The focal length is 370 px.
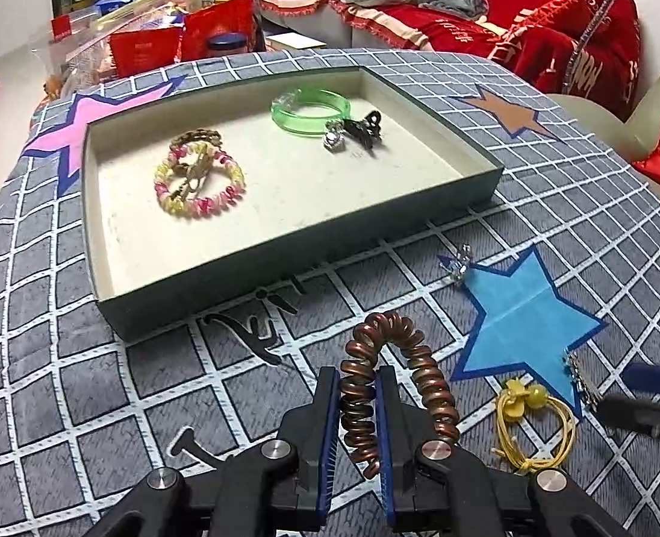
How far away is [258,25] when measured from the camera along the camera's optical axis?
2.862 feet

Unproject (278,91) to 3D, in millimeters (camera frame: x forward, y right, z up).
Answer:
(339, -53, 175)

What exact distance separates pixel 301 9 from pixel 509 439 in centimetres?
212.8

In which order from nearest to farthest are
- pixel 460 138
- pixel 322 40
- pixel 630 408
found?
pixel 630 408 → pixel 460 138 → pixel 322 40

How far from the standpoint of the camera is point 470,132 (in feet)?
1.196

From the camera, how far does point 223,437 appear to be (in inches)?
6.03

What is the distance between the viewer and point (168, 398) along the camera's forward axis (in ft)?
0.527

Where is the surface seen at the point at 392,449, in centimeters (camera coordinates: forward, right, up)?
(7.8, 1.4, -4.2)

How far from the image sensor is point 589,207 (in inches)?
12.09

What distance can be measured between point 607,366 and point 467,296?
114 millimetres

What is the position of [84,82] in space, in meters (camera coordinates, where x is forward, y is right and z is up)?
(0.620, -0.554, 0.414)

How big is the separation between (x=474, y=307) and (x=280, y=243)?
0.122m

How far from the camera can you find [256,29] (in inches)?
34.18

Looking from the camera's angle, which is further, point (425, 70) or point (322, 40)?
point (322, 40)

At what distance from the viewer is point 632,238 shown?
0.287 m

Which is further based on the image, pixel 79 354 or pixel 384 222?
pixel 384 222

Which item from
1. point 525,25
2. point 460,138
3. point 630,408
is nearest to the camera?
point 630,408

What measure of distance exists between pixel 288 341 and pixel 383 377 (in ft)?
0.293

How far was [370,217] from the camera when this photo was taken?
0.708 feet

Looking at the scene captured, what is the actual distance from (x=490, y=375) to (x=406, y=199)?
0.377ft

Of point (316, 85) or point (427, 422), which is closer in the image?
point (427, 422)

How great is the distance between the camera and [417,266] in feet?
0.759

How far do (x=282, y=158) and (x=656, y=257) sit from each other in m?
0.382
